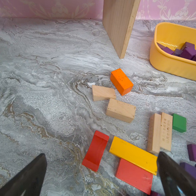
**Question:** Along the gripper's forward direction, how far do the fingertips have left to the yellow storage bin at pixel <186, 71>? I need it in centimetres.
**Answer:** 24.1 cm along the approach axis.

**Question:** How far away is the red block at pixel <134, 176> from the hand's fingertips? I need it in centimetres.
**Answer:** Around 14.1 cm, I'd say.

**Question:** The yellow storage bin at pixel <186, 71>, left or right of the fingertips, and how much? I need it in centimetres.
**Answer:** About 23.4 cm to the right.

